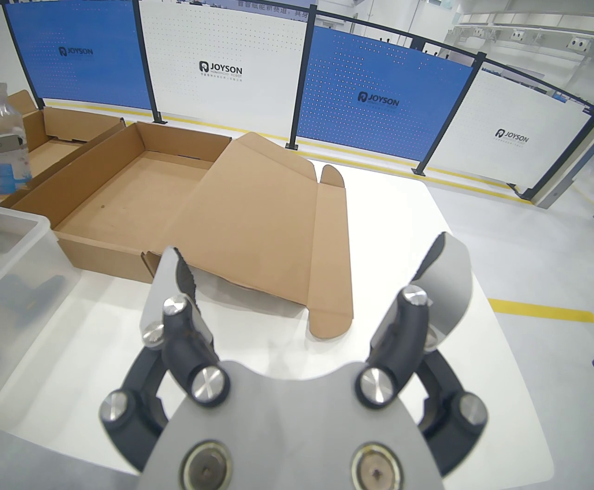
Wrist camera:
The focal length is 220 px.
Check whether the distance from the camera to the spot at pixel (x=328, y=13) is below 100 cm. no
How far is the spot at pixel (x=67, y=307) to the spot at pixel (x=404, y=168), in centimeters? about 283.7 cm
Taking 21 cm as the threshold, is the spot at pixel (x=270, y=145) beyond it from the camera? yes
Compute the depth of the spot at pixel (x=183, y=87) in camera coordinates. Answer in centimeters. about 216.0 cm
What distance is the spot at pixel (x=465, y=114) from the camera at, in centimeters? about 204.5 cm
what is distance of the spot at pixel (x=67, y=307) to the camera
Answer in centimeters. about 24.9 cm
